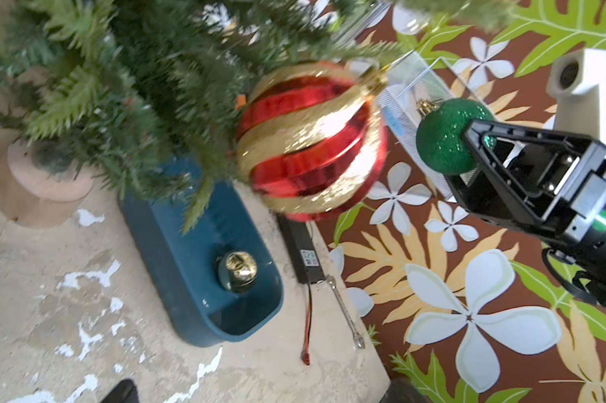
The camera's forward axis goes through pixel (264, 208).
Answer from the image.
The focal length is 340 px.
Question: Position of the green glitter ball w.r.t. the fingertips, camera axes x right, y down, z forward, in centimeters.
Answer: (13.9, -9.3, 16.9)

